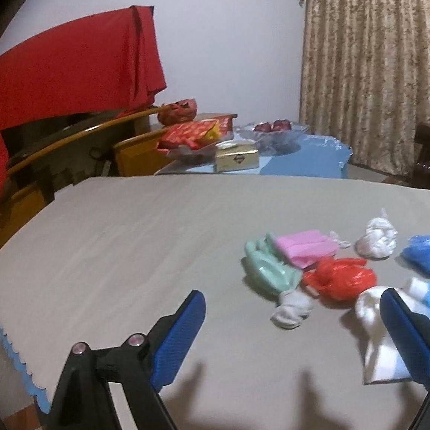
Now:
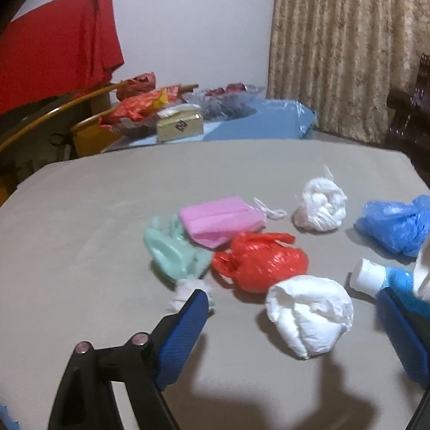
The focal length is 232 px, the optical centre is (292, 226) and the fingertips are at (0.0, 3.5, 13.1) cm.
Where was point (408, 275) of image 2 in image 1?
out of view
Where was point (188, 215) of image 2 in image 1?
[285, 243]
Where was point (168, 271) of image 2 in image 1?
[274, 284]
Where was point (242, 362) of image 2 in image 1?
[334, 350]
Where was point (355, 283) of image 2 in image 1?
[407, 294]
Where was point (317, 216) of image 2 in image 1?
[376, 247]
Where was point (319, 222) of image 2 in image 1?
[378, 251]
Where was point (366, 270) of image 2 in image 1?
[415, 286]
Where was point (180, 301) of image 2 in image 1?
[289, 306]
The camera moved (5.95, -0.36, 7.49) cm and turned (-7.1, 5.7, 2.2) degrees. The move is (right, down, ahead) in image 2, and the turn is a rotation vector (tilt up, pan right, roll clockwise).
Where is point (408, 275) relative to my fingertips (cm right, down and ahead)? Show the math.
Same point in image 1: out of view, so can't triangulate
Depth ≈ 19.7 cm
Right of the camera ≈ 11.0 cm
Down from the camera ≈ 4.7 cm
From the fingertips = (right, down, depth) - fingertips = (11.0, 4.7, 19.7) - (0.0, 3.5, 13.1) = (11.0, 1.2, 6.6) cm
Would closing now pinch that exact spot? no
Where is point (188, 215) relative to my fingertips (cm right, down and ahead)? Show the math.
Same point in image 1: (285, 243)
Lens distortion: too large to triangulate
Depth ≈ 20.0 cm
Right of the camera ≈ -9.6 cm
Down from the camera ≈ -1.0 cm
From the fingertips = (right, down, depth) - fingertips = (-9.6, -1.0, 20.0) - (0.0, 3.5, 13.1) = (-9.6, -4.5, 6.9) cm
Would closing now pinch that exact spot? no
